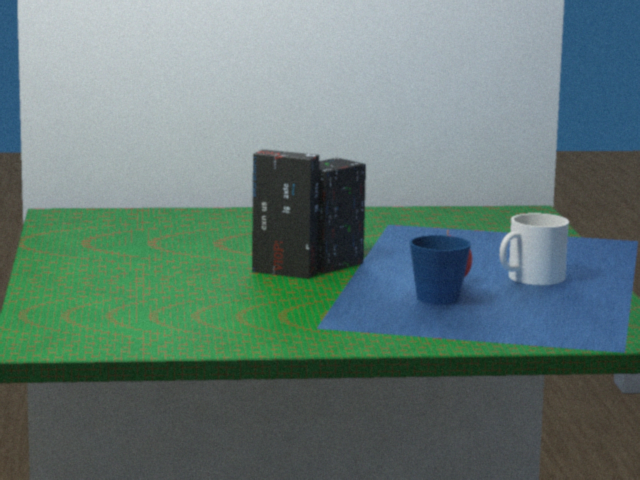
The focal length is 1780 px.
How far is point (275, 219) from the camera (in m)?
2.708
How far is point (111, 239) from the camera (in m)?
2.921
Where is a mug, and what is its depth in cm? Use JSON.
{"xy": [536, 249], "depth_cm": 269.1}
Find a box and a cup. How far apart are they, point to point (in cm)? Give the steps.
Box: at (285, 213), depth ~ 270.0 cm
Cup: at (439, 267), depth ~ 256.8 cm
Gap in the image plane ~ 23.8 cm
Depth gap = 270.0 - 256.8 = 13.2 cm
Distance = sqrt(gap in the image plane**2 + depth gap**2) = sqrt(23.8**2 + 13.2**2) = 27.2 cm
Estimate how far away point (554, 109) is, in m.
3.200
